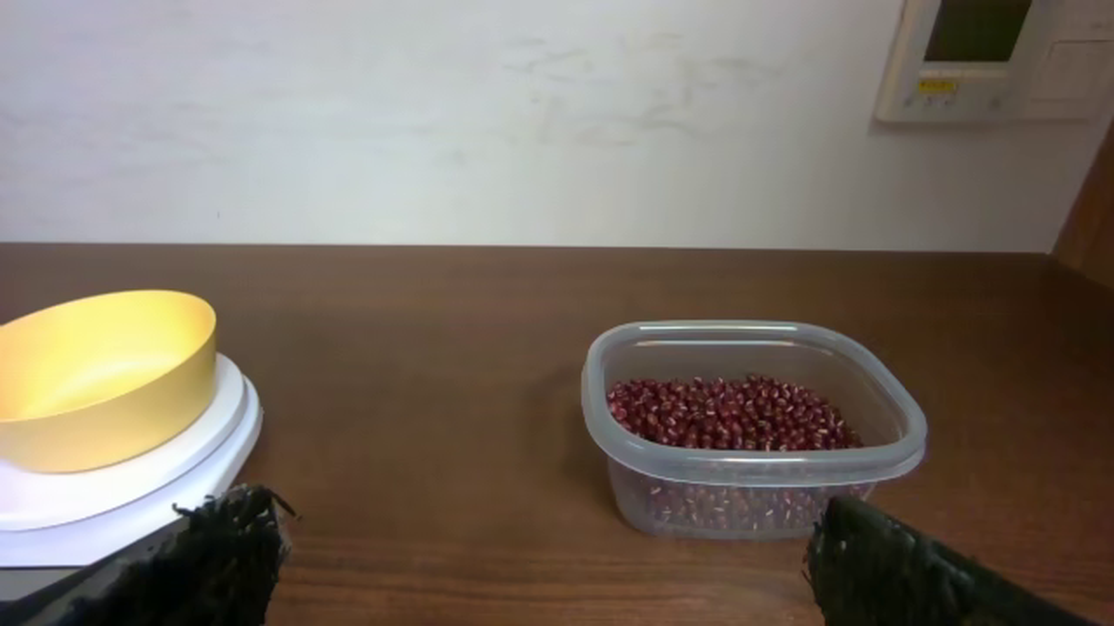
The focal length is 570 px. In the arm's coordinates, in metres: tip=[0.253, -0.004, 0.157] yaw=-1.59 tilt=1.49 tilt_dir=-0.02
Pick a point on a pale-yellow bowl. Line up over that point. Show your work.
Pale-yellow bowl: pixel (110, 355)
Where the gripper would land: below the image
Offset right in the image ≈ -0.271 m
Offset up in the image ≈ 0.217 m
Image right, in the arm's axes = (cos(yaw), sin(yaw)) = (cos(-1.59), sin(-1.59)) = (-0.019, -1.000)
Image up, in the arm's axes = (-sin(yaw), cos(yaw)) = (1.000, -0.019)
Move = offset right * image right + offset up * image up = -0.271 * (-0.019, -1.000) + 0.217 * (1.000, -0.019) = (0.222, 0.267) m
Goal = tip + move = (0.253, -0.004) + (0.222, 0.267) = (0.475, 0.263) m
Distance to move = sqrt(0.222^2 + 0.267^2) = 0.347 m
Lined up already (within 0.02 m)? 0.347 >= 0.02, so no
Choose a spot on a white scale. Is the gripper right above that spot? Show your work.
White scale: pixel (79, 513)
Where the gripper would land: below the image
Offset right in the image ≈ -0.224 m
Offset up in the image ≈ 0.118 m
Image right, in the arm's axes = (cos(yaw), sin(yaw)) = (cos(-1.59), sin(-1.59)) = (-0.019, -1.000)
Image up, in the arm's axes = (-sin(yaw), cos(yaw)) = (1.000, -0.019)
Move = offset right * image right + offset up * image up = -0.224 * (-0.019, -1.000) + 0.118 * (1.000, -0.019) = (0.122, 0.222) m
Goal = tip + move = (0.253, -0.004) + (0.122, 0.222) = (0.375, 0.218) m
Distance to move = sqrt(0.122^2 + 0.222^2) = 0.253 m
Lined up (within 0.02 m)? 0.253 >= 0.02, so no
